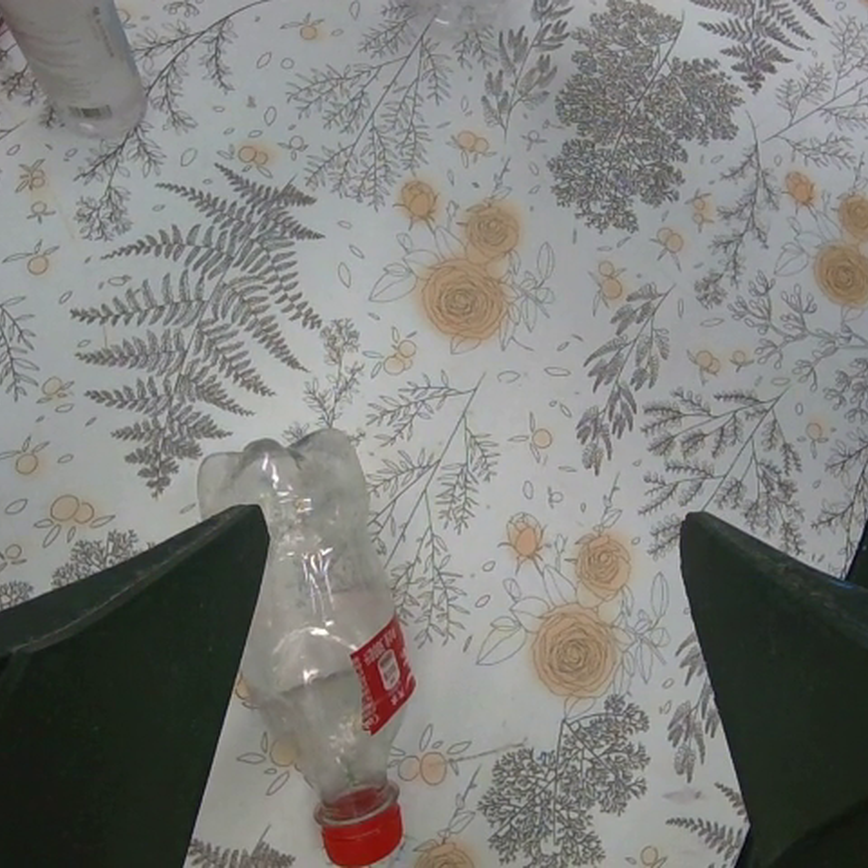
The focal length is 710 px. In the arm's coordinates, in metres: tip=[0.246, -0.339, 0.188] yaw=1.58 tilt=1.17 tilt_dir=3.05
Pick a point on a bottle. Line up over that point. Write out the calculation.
Bottle: at (71, 40)
Where the gripper would land: (390, 587)
Error right in the image ≈ -0.138 m
Error up in the image ≈ 0.197 m
Image right, in the arm's axes = (cos(yaw), sin(yaw)) = (cos(1.58), sin(1.58)) = (-0.009, 1.000)
Image up, in the arm's axes = (-sin(yaw), cos(yaw)) = (-1.000, -0.009)
Move = error right × image right + error up × image up = -0.138 × (-0.009, 1.000) + 0.197 × (-1.000, -0.009) = (-0.196, -0.140) m
Target = tip + move = (0.246, -0.339) + (-0.196, -0.140) = (0.050, -0.479) m
Distance to move = √((-0.196)² + (-0.140)²) = 0.241 m
Already lined up (within 0.02 m)? 0.241 ≥ 0.02, so no
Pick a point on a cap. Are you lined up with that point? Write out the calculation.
Cap: at (366, 841)
Where the gripper would land: (390, 587)
Error right in the image ≈ -0.008 m
Error up in the image ≈ -0.093 m
Image right, in the arm's axes = (cos(yaw), sin(yaw)) = (cos(1.58), sin(1.58)) = (-0.009, 1.000)
Image up, in the arm's axes = (-sin(yaw), cos(yaw)) = (-1.000, -0.009)
Move = error right × image right + error up × image up = -0.008 × (-0.009, 1.000) + (-0.093) × (-1.000, -0.009) = (0.093, -0.007) m
Target = tip + move = (0.246, -0.339) + (0.093, -0.007) = (0.339, -0.346) m
Distance to move = √(0.093² + (-0.007)²) = 0.093 m
Lined up (within 0.02 m)? 0.093 ≥ 0.02, so no
